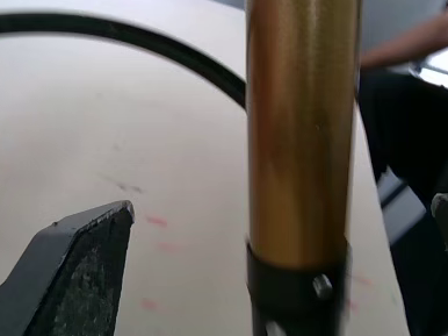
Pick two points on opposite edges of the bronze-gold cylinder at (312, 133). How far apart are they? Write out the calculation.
True span ~ 2.4 cm
Endpoints: (248, 133), (352, 133)
Apparent span = 352 - 248 = 104 px
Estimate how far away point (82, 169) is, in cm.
27.1
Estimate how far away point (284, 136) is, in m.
0.094
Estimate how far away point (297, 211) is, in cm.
9.7
